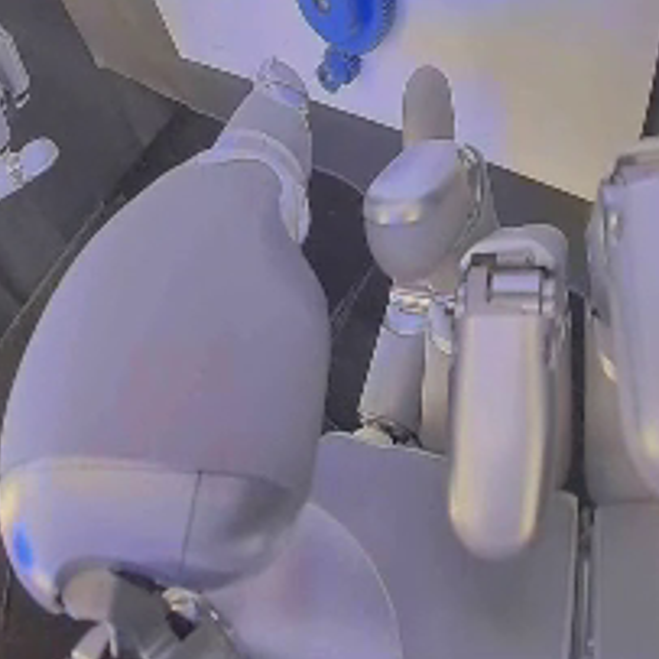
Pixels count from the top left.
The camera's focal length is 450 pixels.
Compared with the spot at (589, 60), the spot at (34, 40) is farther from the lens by 708 mm.
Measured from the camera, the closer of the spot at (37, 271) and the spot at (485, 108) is the spot at (485, 108).
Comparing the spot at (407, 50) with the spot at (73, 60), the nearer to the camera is the spot at (407, 50).
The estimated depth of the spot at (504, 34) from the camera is 152 mm.
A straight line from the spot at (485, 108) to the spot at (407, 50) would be 45 mm long.
